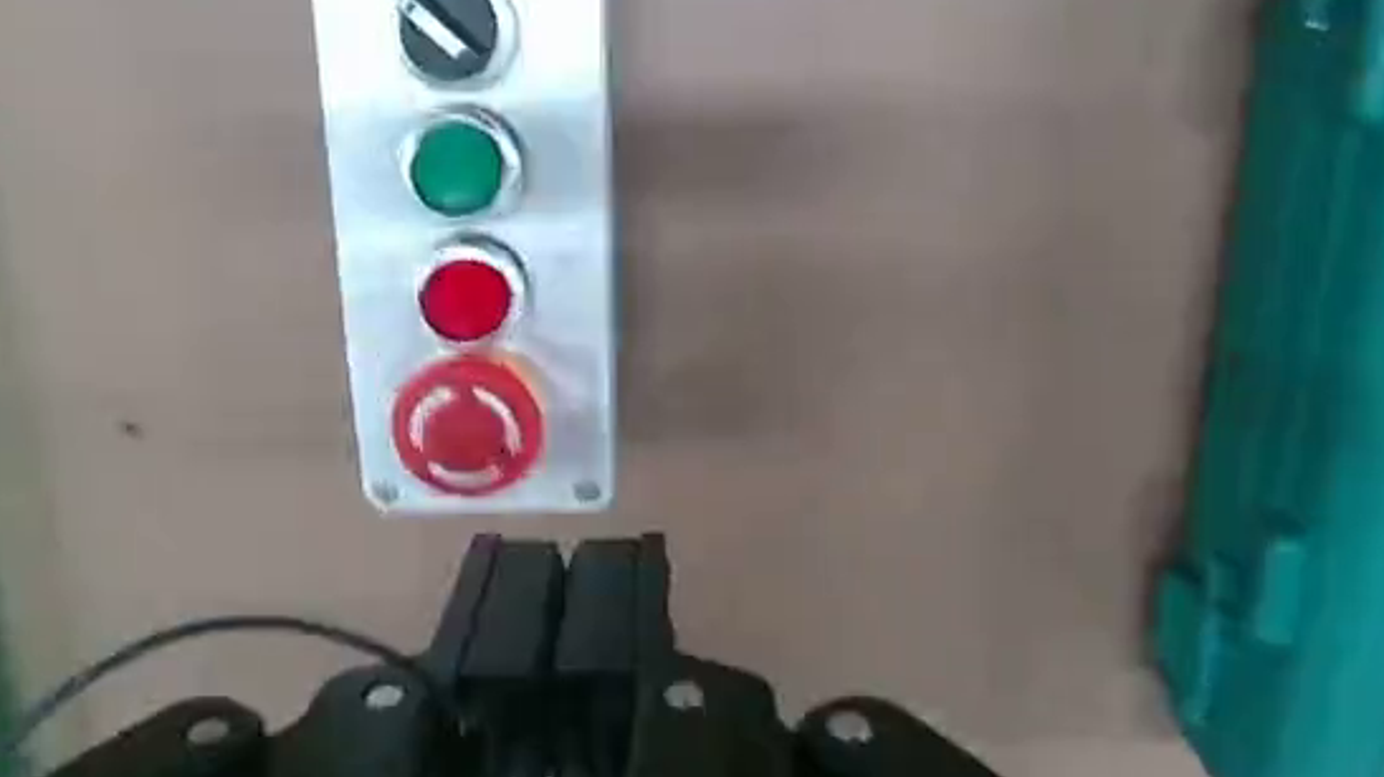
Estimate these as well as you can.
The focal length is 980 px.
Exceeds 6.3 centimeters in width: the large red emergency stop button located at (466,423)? no
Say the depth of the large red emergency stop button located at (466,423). around 24.8 centimeters
